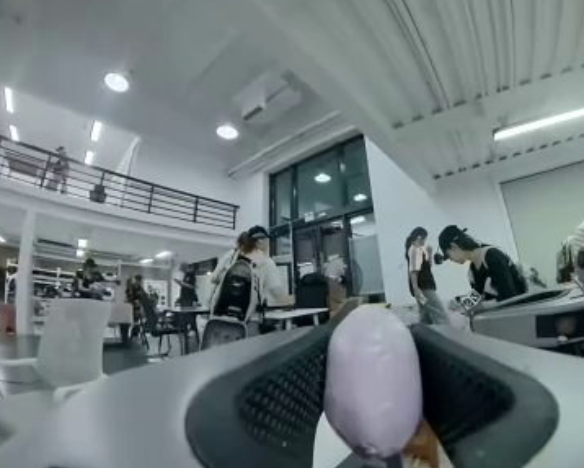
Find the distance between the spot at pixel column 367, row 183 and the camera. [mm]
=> 5179
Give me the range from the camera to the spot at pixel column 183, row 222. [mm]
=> 6489
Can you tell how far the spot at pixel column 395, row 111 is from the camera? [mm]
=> 2157
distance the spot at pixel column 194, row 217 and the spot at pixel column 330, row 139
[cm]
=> 424
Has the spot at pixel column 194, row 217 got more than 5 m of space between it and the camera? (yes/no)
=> Yes.
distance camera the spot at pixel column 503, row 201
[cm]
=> 293
